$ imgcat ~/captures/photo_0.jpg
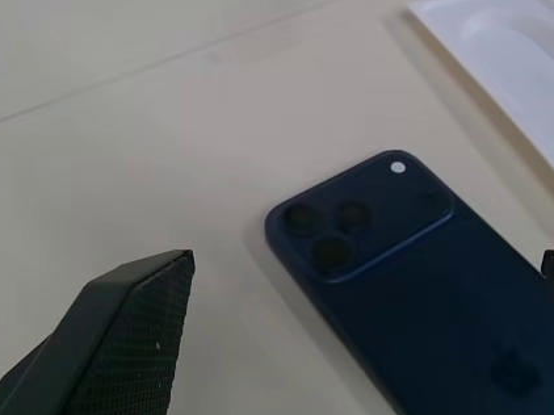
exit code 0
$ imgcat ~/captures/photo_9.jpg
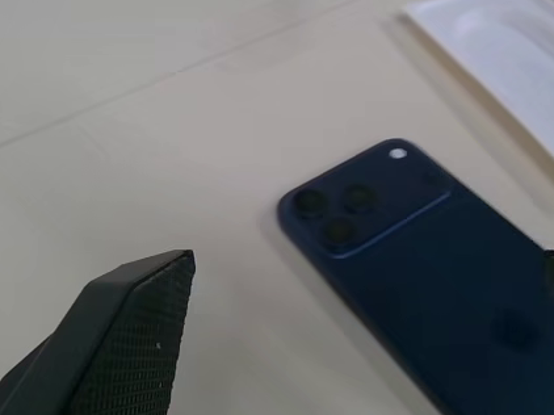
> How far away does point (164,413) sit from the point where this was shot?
87 millimeters
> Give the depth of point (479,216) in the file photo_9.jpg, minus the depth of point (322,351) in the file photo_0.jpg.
36 millimeters
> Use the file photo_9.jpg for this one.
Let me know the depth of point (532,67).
256 millimeters
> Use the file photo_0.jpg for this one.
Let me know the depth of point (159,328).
85 millimeters
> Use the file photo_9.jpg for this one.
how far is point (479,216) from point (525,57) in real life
116 millimeters
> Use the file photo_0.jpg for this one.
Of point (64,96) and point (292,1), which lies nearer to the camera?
point (64,96)
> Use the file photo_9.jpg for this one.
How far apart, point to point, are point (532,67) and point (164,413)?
250 millimeters
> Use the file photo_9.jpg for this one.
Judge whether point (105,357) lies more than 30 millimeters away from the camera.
yep
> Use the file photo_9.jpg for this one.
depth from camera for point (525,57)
261 millimeters
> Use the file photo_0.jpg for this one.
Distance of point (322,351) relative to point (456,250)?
63 millimeters
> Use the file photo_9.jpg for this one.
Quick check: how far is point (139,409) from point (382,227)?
138 millimeters
